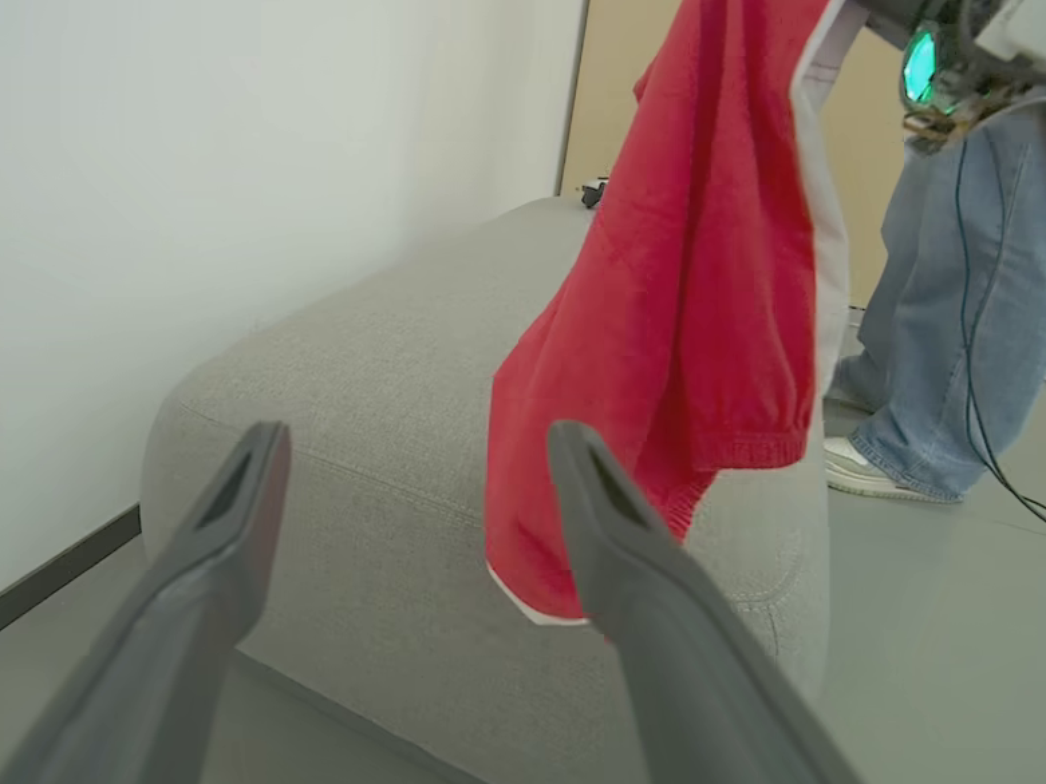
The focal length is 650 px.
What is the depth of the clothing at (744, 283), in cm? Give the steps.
Physical size ~ 12.1 cm
Edge pixels: (597, 212), (843, 331)
Apparent size = sqrt((843 - 597)**2 + (331 - 212)**2) = 273 px
Depth = focal length * physical size / apparent size = 650 * 12.1 / 273 = 28.8 cm
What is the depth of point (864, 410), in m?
1.268
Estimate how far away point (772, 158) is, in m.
0.266
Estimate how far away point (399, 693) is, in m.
0.530
